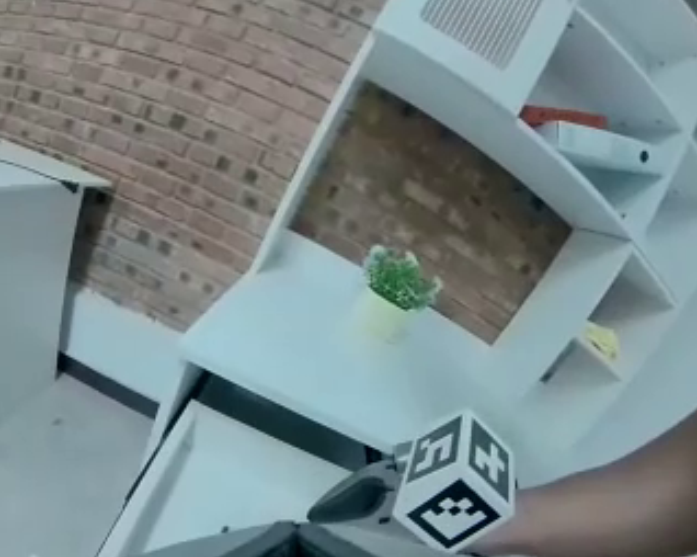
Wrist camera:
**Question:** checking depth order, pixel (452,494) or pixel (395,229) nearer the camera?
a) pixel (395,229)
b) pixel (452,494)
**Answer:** b

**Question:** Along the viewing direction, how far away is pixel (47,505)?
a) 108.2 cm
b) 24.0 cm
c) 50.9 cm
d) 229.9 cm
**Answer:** c

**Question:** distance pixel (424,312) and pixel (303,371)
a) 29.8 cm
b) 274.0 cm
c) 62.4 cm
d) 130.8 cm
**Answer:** c

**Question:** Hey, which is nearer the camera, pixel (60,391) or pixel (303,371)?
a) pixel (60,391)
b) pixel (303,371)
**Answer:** b

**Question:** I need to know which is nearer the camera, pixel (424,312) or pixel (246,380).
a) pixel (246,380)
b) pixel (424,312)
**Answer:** a

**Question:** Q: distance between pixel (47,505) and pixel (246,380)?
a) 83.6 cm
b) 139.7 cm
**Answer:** a

